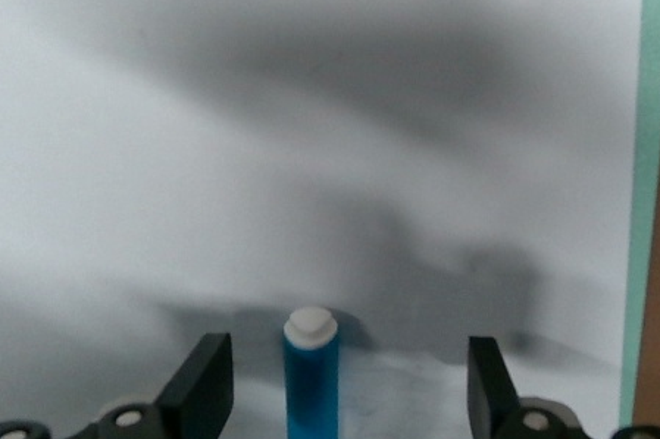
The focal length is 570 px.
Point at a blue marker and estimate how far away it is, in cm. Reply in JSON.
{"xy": [310, 331], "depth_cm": 16.1}
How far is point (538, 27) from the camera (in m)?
0.142
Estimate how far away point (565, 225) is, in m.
0.158
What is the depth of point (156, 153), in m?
0.155
